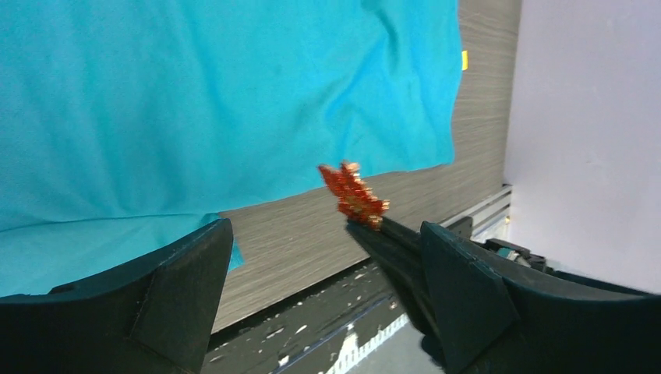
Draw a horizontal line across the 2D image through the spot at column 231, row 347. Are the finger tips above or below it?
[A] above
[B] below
A

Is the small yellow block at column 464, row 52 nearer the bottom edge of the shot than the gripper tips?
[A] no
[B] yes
A

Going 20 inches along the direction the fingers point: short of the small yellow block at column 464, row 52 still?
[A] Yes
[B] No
B

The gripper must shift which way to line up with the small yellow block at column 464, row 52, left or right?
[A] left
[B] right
B

